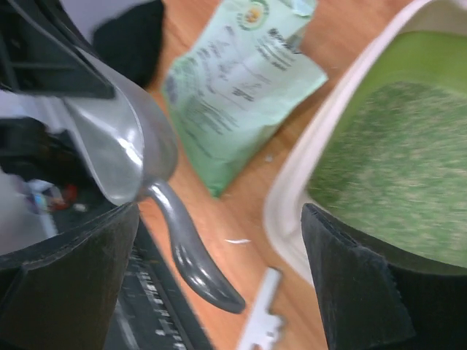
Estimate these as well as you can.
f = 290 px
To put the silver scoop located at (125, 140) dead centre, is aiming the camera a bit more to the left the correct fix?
Yes.
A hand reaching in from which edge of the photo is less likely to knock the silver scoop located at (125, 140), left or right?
Right.
